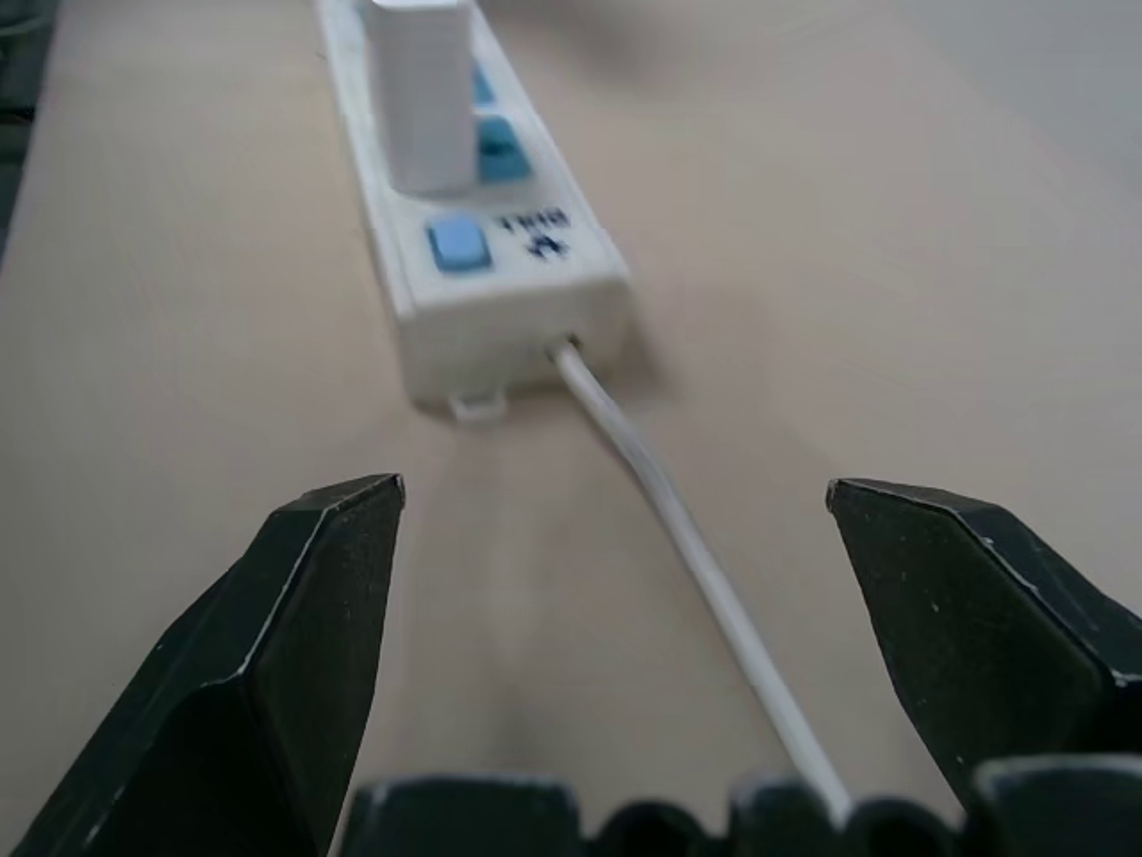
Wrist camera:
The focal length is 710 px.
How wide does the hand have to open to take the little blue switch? approx. 1.4cm
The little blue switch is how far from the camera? approx. 17.2cm
